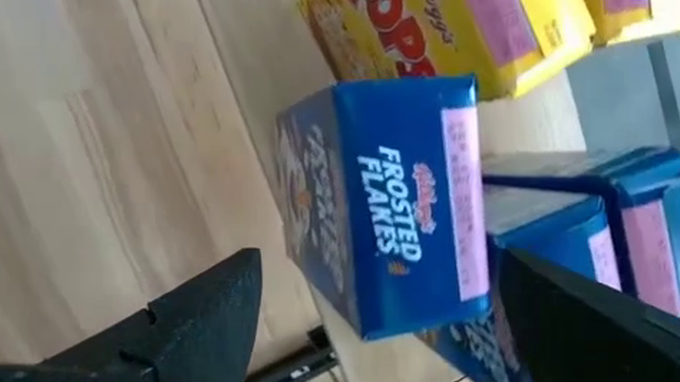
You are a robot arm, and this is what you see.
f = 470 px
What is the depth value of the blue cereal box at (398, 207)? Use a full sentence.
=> The blue cereal box at (398, 207) appears at a camera distance of 12.8 cm.
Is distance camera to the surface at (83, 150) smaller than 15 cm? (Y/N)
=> N
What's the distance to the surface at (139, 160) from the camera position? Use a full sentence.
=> The z-distance from the camera to the surface at (139, 160) is 35.6 cm.
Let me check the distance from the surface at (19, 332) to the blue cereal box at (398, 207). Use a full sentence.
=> A string stretched from the surface at (19, 332) to the blue cereal box at (398, 207) would measure 34.2 cm.
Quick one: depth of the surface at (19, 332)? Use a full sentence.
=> Measured from the camera, the surface at (19, 332) is 33.9 cm away.
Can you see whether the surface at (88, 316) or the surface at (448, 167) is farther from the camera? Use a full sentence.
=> Depth comparison of the surface at (88, 316) and the surface at (448, 167): the farther is the surface at (88, 316).
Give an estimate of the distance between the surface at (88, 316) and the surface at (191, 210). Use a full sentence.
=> Between the surface at (88, 316) and the surface at (191, 210), the distance is 11.0 cm.
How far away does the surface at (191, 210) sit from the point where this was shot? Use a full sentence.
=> Relative to the camera, the surface at (191, 210) sits at a depth of 36.9 cm.
